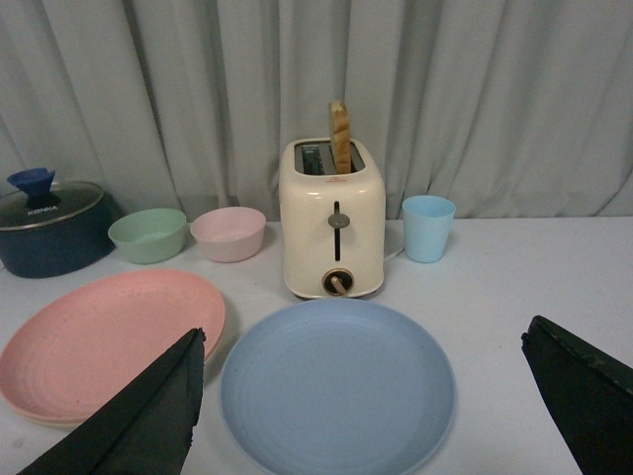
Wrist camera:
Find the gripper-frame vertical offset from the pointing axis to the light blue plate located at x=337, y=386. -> Down: 257 millimeters
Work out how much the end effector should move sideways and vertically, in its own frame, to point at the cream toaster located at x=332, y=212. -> Right: 9 millimeters, then down: 125 millimeters
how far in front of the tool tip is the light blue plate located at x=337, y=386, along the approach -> Around 197 millimeters
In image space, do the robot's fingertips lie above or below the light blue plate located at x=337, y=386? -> Above
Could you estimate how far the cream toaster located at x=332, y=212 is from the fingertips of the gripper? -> Around 352 millimeters
